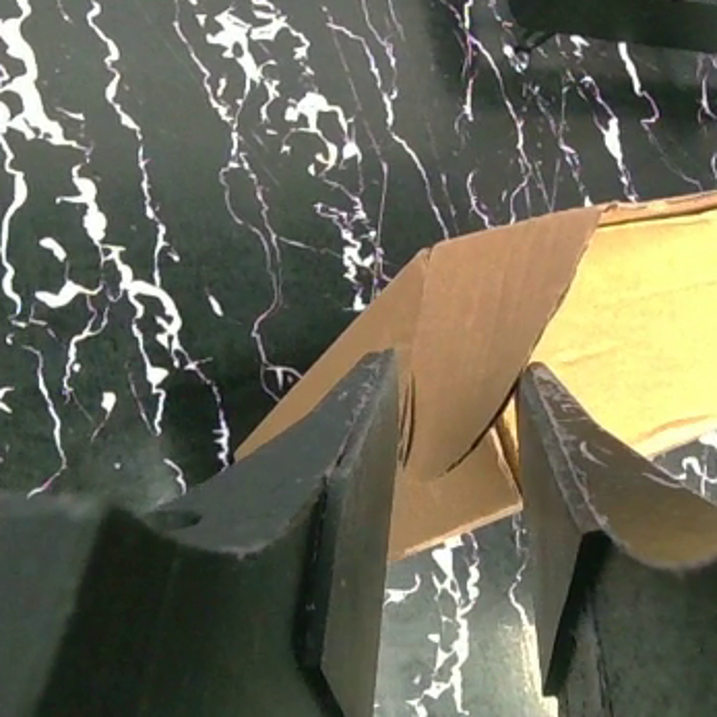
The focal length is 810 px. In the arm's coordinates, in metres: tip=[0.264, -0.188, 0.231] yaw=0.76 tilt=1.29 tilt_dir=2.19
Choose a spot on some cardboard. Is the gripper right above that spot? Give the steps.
Cardboard: pixel (697, 313)
Going straight down, the gripper lands at: (461, 374)
Error right in the picture ≈ 0.085 m
Error up in the picture ≈ 0.035 m
Picture right, in the arm's axes = (cos(yaw), sin(yaw)) = (cos(0.76), sin(0.76)) = (0.725, 0.689)
Picture up, in the arm's axes = (-sin(yaw), cos(yaw)) = (-0.689, 0.725)
Move = error right × picture right + error up × picture up = 0.085 × (0.725, 0.689) + 0.035 × (-0.689, 0.725) = (0.038, 0.084) m
New position = tip + move = (0.264, -0.188) + (0.038, 0.084) = (0.302, -0.104) m
Distance to move = √(0.038² + 0.084²) = 0.092 m
Lined up (within 0.02 m)? 0.092 ≥ 0.02, so no
